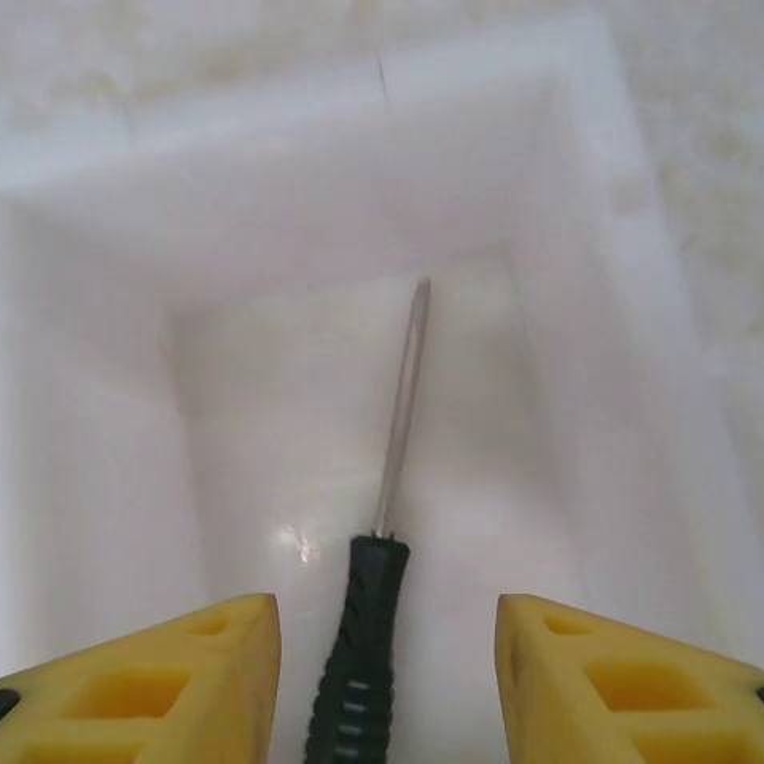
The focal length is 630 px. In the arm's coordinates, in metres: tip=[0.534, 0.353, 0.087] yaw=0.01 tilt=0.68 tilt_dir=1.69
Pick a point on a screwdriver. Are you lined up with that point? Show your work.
Screwdriver: pixel (395, 417)
Going straight down, the gripper lands at: (410, 584)
Gap right in the picture ≈ -0.003 m
Gap up in the picture ≈ 0.044 m
Picture right, in the arm's axes = (cos(yaw), sin(yaw)) = (cos(0.01), sin(0.01)) = (1.000, 0.010)
Picture up, in the arm's axes = (-sin(yaw), cos(yaw)) = (-0.010, 1.000)
Move = gap right × picture right + gap up × picture up = -0.003 × (1.000, 0.010) + 0.044 × (-0.010, 1.000) = (-0.003, 0.044) m
New position = tip + move = (0.534, 0.353) + (-0.003, 0.044) = (0.531, 0.397) m
Distance to move = √((-0.003)² + 0.044²) = 0.044 m
Lined up (within 0.02 m)? 0.044 ≥ 0.02, so no
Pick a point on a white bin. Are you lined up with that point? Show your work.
White bin: pixel (272, 144)
Going straight down, the gripper lands at: (410, 584)
Gap right in the picture ≈ -0.020 m
Gap up in the picture ≈ 0.084 m
Picture right, in the arm's axes = (cos(yaw), sin(yaw)) = (cos(0.01), sin(0.01)) = (1.000, 0.010)
Picture up, in the arm's axes = (-sin(yaw), cos(yaw)) = (-0.010, 1.000)
Move = gap right × picture right + gap up × picture up = -0.020 × (1.000, 0.010) + 0.084 × (-0.010, 1.000) = (-0.021, 0.084) m
New position = tip + move = (0.534, 0.353) + (-0.021, 0.084) = (0.513, 0.437) m
Distance to move = √((-0.021)² + 0.084²) = 0.087 m
Lined up (within 0.02 m)? 0.087 ≥ 0.02, so no
